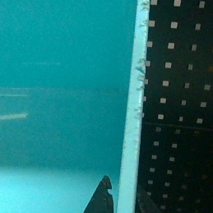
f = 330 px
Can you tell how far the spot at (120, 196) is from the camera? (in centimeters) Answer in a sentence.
The z-distance from the camera to the spot at (120, 196) is 7 centimeters.
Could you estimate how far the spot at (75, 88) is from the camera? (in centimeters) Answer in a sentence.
From where the picture was taken, the spot at (75, 88) is about 19 centimeters away.
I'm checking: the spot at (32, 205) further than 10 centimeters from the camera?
Yes.
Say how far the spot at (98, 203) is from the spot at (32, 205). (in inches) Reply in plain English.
Straight-line distance, the spot at (98, 203) to the spot at (32, 205): 4 inches.
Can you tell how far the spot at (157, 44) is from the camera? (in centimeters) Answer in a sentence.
Seen from the camera, the spot at (157, 44) lies at a depth of 51 centimeters.
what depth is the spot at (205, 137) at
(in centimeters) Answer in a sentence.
In this image, the depth of the spot at (205, 137) is roughly 64 centimeters.
